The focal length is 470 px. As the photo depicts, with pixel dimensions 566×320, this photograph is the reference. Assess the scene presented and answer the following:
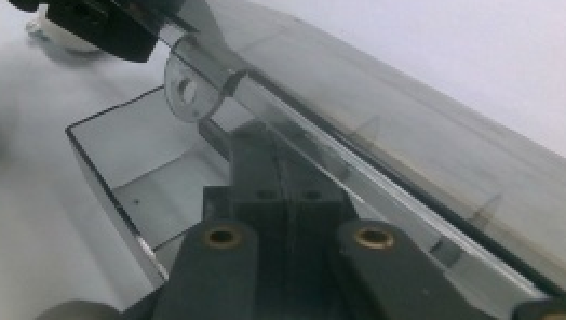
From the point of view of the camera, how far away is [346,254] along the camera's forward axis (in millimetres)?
68

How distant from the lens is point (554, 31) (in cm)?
31.4

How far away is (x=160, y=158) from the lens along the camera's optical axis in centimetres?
22.4

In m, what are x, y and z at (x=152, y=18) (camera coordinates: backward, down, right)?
(-0.159, -0.050, -0.046)

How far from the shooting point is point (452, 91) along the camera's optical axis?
10.63 inches

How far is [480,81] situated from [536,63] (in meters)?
0.04

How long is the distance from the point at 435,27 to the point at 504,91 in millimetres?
74

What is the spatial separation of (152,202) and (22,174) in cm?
7.5

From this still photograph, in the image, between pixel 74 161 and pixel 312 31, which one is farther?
pixel 312 31

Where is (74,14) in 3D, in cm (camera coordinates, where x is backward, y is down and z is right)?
(-15.6, -5.2, -7.4)

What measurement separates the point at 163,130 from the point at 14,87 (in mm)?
135

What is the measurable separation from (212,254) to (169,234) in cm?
13.7

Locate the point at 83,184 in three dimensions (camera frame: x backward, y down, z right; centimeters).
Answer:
(-22.0, 1.2, -9.8)

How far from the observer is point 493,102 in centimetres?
26.3

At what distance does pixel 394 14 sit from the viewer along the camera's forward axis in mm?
335

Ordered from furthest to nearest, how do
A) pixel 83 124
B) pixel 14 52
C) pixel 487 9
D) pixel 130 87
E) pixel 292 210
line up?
pixel 487 9 → pixel 14 52 → pixel 130 87 → pixel 83 124 → pixel 292 210

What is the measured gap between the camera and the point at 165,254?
0.19m

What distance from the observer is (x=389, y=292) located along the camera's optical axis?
0.197 feet

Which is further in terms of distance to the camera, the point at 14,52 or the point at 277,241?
the point at 14,52

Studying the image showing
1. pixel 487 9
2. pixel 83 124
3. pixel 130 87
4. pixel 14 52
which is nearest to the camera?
pixel 83 124

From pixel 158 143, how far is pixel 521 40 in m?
0.23

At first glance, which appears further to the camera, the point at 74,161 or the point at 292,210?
the point at 74,161

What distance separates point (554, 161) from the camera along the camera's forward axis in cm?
23.2
